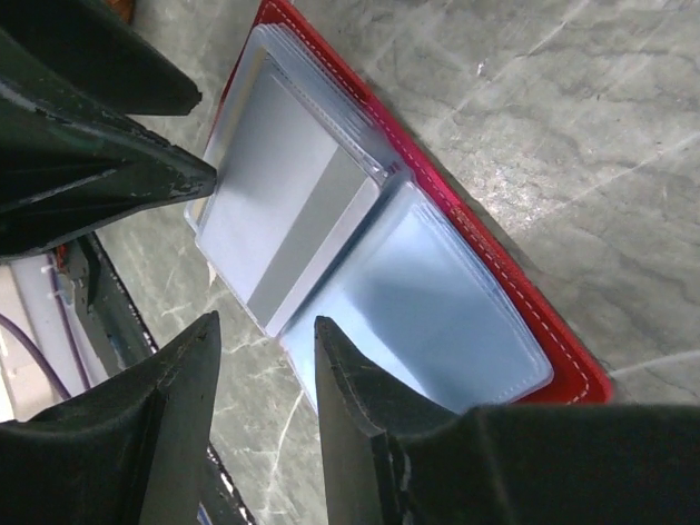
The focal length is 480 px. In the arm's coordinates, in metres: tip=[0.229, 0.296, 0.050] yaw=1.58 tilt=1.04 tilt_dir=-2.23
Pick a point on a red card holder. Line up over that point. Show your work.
Red card holder: pixel (581, 384)
Going straight down, the gripper lands at: (334, 303)
Gap right in the picture ≈ 0.076 m
Gap up in the picture ≈ 0.001 m
Picture right, in the arm's axes = (cos(yaw), sin(yaw)) = (cos(1.58), sin(1.58)) = (-0.009, 1.000)
Picture up, in the arm's axes = (-sin(yaw), cos(yaw)) = (-1.000, -0.009)
Move = gap right × picture right + gap up × picture up = 0.076 × (-0.009, 1.000) + 0.001 × (-1.000, -0.009) = (-0.002, 0.076) m
Target = tip + move = (0.229, 0.296) + (-0.002, 0.076) = (0.227, 0.372) m
Length of the move = √((-0.002)² + 0.076²) = 0.076 m
Lined up to begin with (within 0.02 m)? 0.076 ≥ 0.02, so no
